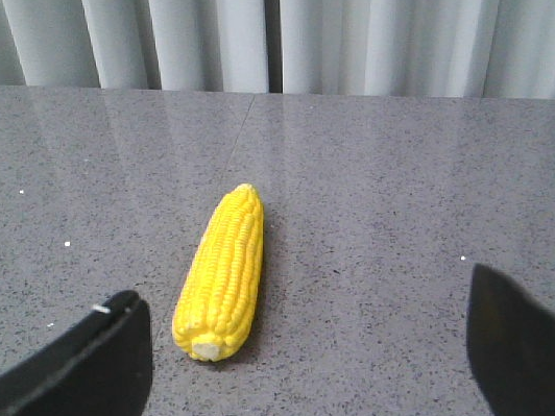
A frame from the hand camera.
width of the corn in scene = 5.0 centimeters
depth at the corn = 34.8 centimeters
